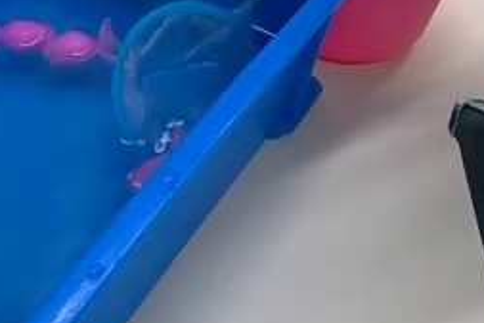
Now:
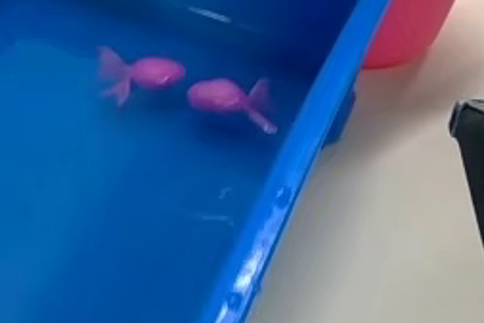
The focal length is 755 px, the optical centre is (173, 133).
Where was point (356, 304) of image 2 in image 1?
[274, 290]
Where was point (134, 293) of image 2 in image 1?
[61, 256]
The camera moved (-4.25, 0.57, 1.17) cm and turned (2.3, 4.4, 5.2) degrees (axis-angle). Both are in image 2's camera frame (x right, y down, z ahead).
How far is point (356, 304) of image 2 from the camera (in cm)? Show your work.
In image 1: (274, 290)
Lens distortion: small
With the camera's turn undone = (274, 290) rotated by (-2.3, -4.4, -5.2) degrees = (231, 313)
Disparity in x = 231 - 356 = -125 px
Pixels from centre = 231 - 173 = 58 px
Depth = (focal length * move right - pixels from centre * move ahead) / disparity = (755 * (-4.25) - 58 * 1.17) / (-125) = (-3208.75 - 67.86) / (-125) = -3276.61 / (-125) = 26.2 cm
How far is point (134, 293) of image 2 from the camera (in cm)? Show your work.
In image 1: (61, 256)
Lens distortion: small
With the camera's turn undone = (61, 256) rotated by (-2.3, -4.4, -5.2) degrees = (13, 302)
Disparity in x = 13 - 134 = -121 px
Pixels from centre = 13 - 173 = -160 px
Depth = (focal length * move right - pixels from centre * move ahead) / disparity = (755 * (-4.25) - (-160) * 1.17) / (-121) = (-3208.75 - (-187.2)) / (-121) = -3021.55 / (-121) = 25.0 cm
